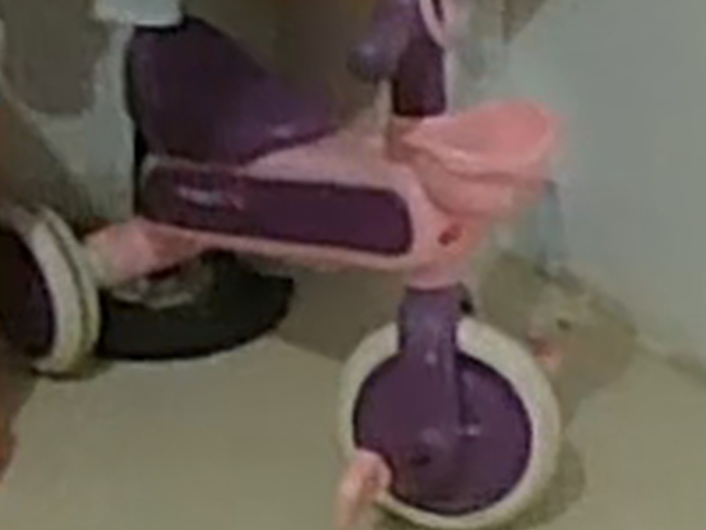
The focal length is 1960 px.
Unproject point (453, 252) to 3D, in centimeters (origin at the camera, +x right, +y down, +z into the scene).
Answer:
(8.9, -1.1, 172.4)

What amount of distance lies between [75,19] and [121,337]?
0.395 metres

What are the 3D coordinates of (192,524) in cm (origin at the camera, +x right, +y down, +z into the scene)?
(-15.2, 24.6, 190.8)

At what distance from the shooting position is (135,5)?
1.666m

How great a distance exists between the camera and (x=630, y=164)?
199.1 centimetres

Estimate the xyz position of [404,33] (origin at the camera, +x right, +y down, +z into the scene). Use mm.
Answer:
(44, -196, 1661)

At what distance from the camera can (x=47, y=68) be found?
2329 mm

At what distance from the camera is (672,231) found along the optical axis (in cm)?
198.6

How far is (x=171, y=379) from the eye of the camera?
207.6 cm

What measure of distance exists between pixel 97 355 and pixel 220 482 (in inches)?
8.74

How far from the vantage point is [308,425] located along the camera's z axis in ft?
6.775

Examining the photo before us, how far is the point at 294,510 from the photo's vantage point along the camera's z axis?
194.5 centimetres

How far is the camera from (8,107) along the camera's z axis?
2.386 meters

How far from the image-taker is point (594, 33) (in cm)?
194.9

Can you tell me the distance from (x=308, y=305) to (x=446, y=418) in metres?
0.540
